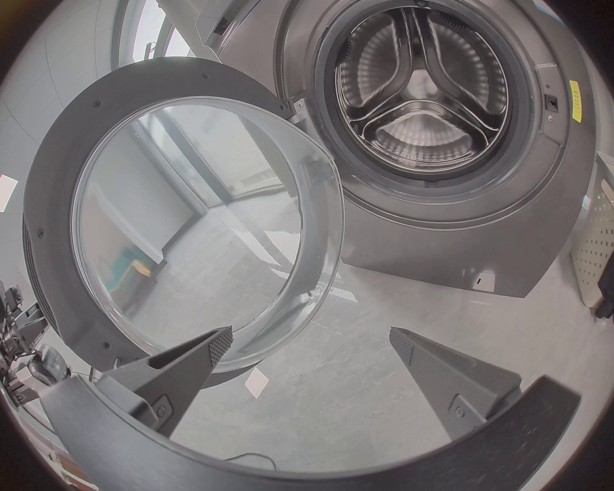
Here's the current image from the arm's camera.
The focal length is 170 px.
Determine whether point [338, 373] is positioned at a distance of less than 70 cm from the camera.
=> yes
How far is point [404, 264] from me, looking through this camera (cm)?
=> 43.3 cm
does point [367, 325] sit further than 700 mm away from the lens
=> no
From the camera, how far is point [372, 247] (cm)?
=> 46.0 cm
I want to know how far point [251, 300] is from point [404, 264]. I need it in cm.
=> 66.5 cm
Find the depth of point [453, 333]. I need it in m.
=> 0.318 m
